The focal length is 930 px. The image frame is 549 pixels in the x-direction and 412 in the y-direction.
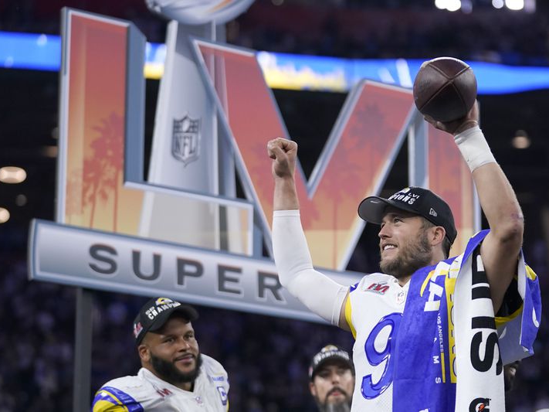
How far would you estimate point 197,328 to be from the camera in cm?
1841

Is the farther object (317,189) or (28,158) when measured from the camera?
(28,158)

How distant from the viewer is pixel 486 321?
8.64 feet

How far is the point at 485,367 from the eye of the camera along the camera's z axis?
259 centimetres

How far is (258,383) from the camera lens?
1609cm

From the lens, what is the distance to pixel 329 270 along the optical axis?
27.1 feet

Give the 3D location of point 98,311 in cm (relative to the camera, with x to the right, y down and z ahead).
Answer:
(-341, 203, 1805)

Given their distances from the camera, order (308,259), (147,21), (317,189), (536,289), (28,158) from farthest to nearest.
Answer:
(28,158) → (147,21) → (317,189) → (308,259) → (536,289)

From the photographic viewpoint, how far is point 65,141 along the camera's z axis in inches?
283

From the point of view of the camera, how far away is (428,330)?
9.17 feet

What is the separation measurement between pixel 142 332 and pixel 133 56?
12.7 feet

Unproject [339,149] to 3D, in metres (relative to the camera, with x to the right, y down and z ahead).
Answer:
(0.63, -0.55, 9.03)

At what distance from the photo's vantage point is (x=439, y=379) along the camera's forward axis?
273 centimetres

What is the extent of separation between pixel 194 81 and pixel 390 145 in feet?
6.86

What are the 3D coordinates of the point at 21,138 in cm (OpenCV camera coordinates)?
(-564, -150, 2077)

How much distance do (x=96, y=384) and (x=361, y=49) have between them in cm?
731

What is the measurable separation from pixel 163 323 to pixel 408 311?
182 centimetres

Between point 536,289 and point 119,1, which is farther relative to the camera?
point 119,1

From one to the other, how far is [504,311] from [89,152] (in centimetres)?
500

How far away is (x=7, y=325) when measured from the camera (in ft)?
56.2

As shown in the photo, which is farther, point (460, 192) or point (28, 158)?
point (28, 158)

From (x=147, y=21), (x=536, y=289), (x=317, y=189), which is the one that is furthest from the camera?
(x=147, y=21)

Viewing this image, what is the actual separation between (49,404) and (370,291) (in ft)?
38.7
